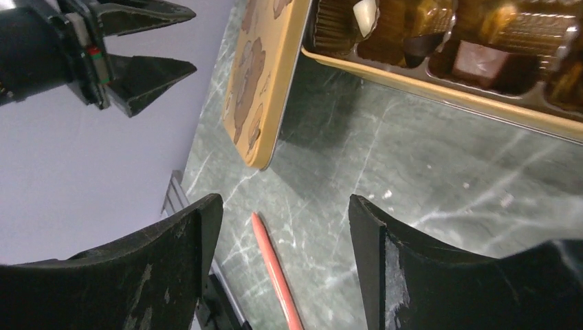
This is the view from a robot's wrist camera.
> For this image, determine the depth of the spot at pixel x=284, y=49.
It's about 18.0 cm away.
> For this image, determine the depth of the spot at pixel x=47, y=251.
It's about 45.4 cm away.
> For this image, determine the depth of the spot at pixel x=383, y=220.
It's about 10.3 cm away.
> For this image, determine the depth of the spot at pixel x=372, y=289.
It's about 10.4 cm away.
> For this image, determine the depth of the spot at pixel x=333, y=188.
It's about 23.5 cm away.
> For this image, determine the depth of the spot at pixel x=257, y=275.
It's about 30.7 cm away.
